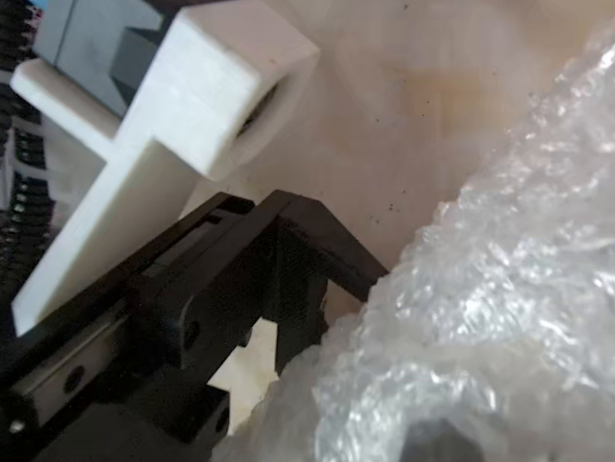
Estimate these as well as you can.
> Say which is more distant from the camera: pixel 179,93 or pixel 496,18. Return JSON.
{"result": "pixel 496,18"}
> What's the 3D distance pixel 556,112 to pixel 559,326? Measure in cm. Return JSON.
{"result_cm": 4.1}
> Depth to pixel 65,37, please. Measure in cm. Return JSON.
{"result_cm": 11.8}
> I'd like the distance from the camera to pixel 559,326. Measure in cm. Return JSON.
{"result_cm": 8.5}
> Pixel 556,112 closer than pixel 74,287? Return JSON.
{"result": true}
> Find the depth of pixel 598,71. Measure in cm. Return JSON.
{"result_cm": 8.8}
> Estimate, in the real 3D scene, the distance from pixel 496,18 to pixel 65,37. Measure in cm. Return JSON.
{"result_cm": 15.2}
